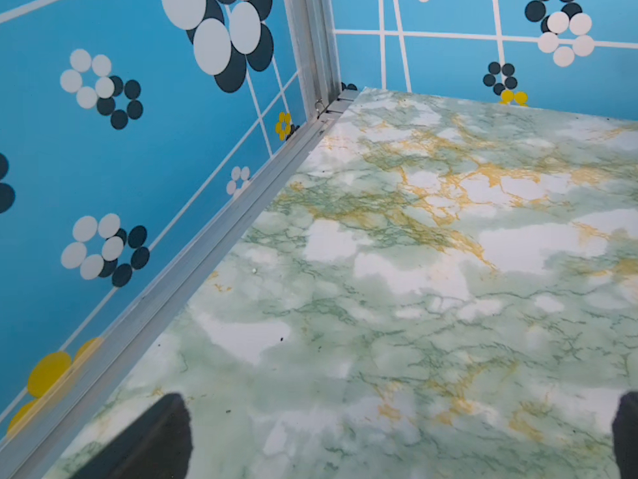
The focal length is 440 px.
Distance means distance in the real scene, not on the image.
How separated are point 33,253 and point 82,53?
0.398 ft

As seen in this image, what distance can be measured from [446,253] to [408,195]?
0.070m

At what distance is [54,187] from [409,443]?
0.259 meters

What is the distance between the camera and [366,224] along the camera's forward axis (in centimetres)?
35.2

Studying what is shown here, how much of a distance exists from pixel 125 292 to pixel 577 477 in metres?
0.320

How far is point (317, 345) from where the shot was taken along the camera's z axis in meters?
0.287

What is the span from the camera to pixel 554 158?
0.364 meters

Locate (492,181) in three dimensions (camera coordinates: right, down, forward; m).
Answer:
(0.152, -0.047, 0.359)

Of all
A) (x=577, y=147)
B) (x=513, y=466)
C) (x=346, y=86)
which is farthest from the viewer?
(x=346, y=86)

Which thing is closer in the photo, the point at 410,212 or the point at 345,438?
the point at 345,438

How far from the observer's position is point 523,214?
1.073ft

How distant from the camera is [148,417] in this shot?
97 millimetres

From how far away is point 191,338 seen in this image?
311 mm

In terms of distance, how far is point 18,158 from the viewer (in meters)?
0.285

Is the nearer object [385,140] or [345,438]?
[345,438]

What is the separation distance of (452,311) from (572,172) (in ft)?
0.585

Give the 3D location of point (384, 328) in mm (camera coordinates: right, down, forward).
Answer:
(44, 51, 285)

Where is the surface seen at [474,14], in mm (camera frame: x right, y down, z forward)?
(164, -223, 417)

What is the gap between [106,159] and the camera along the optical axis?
33.1 centimetres

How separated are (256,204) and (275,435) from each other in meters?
0.215

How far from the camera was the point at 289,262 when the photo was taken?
34.0 centimetres

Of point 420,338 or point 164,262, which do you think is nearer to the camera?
point 420,338

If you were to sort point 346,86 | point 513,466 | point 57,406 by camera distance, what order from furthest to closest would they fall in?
point 346,86 → point 57,406 → point 513,466
